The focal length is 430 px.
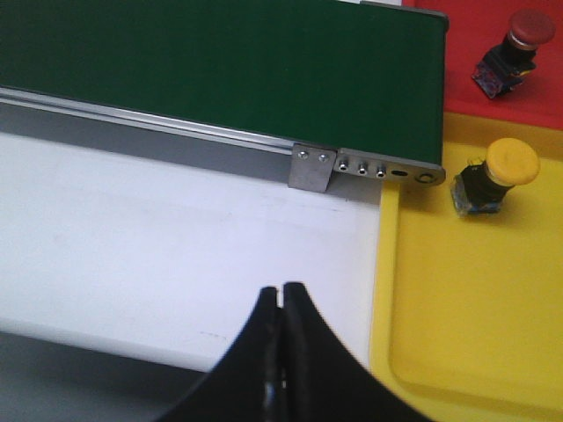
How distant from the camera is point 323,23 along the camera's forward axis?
0.37 metres

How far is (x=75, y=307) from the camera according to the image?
330 mm

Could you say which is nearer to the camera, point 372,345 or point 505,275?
point 372,345

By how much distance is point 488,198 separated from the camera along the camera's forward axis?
0.34 m

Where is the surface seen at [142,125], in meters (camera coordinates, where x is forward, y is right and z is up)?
(0.330, -0.103, 0.057)

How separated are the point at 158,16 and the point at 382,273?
0.902 ft

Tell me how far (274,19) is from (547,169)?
280 mm

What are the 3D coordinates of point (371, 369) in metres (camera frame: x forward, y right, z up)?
(0.294, 0.063, -0.114)

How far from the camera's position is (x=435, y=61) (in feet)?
1.17

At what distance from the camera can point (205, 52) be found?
0.35 metres

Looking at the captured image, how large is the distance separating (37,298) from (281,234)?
0.635 ft

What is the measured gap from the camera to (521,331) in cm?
33.4

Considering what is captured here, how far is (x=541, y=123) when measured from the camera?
38.1cm

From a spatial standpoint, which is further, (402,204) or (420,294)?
(402,204)

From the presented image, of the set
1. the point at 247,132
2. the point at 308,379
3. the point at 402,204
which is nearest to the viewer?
the point at 308,379

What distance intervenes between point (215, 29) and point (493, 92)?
0.27 m

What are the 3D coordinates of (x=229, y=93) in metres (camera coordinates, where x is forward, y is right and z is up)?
(0.334, -0.038, 0.083)

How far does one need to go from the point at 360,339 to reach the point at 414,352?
0.134ft

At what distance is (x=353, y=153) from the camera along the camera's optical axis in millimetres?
316

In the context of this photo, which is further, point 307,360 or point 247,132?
point 247,132

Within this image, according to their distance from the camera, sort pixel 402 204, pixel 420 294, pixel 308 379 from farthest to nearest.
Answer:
pixel 402 204 → pixel 420 294 → pixel 308 379

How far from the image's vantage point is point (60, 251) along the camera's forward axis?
13.69 inches

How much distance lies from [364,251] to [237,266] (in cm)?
10.5
